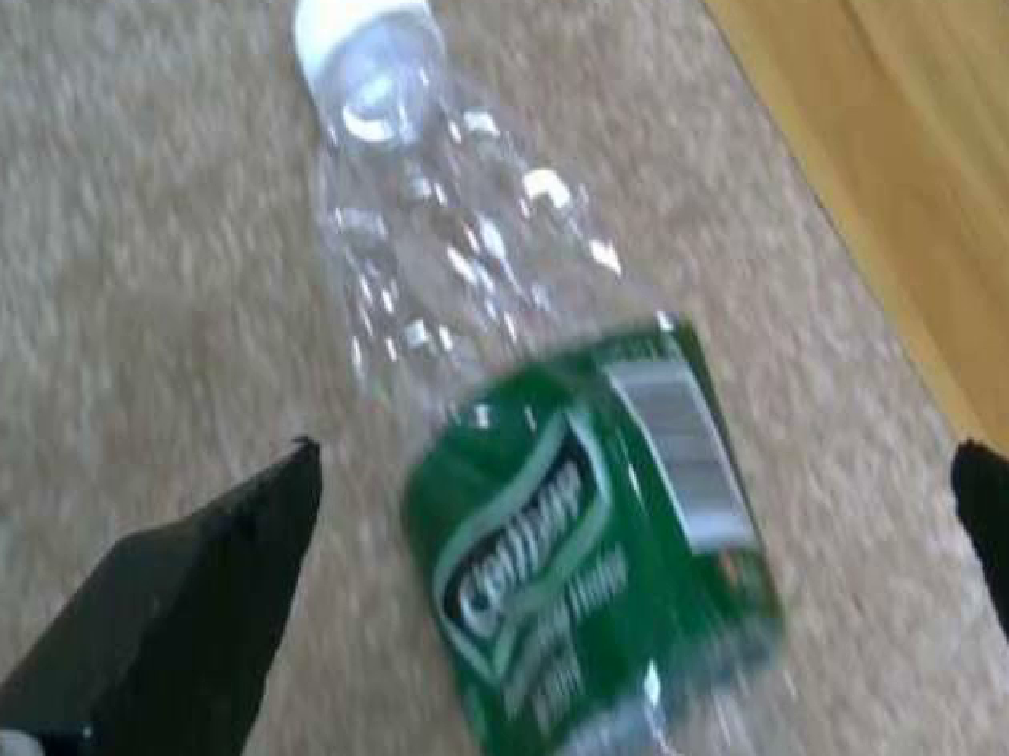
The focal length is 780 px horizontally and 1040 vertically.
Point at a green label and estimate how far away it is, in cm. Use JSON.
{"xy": [578, 519], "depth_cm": 13.2}
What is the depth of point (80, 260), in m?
0.156
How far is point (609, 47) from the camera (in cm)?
24.0
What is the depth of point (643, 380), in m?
0.141
